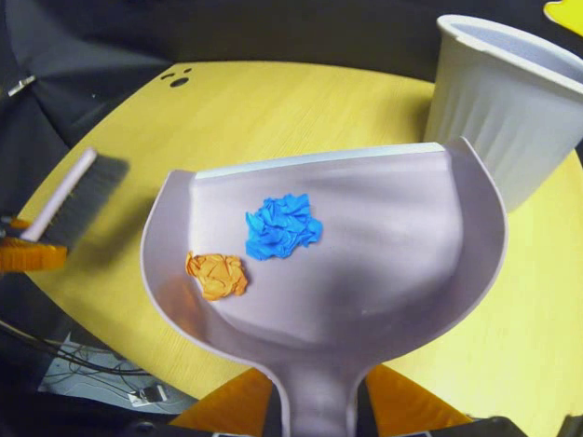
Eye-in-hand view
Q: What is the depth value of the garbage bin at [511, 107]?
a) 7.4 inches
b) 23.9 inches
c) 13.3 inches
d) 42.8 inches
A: a
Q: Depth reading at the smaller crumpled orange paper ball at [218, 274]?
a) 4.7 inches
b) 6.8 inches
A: b
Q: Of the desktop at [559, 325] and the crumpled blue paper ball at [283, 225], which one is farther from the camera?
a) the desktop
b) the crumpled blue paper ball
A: a
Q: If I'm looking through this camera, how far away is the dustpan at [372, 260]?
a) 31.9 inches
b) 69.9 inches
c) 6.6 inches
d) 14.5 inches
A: c
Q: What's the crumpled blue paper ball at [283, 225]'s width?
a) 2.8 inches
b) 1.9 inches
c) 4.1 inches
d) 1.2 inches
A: b
